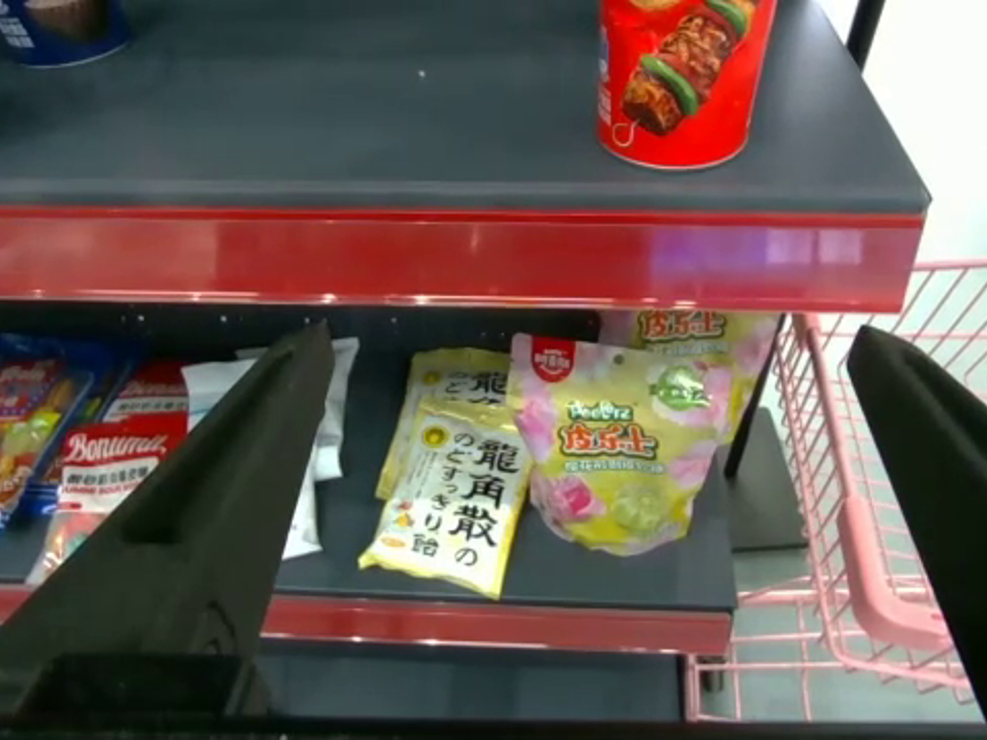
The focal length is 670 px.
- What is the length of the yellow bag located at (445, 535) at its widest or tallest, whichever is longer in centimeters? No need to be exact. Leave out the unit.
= 18
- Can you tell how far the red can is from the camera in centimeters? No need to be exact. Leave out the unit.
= 24
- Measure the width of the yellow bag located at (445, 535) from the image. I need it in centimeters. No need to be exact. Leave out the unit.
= 12
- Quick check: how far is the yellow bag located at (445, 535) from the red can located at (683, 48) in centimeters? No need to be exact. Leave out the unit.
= 49
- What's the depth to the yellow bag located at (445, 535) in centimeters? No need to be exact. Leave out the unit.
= 62
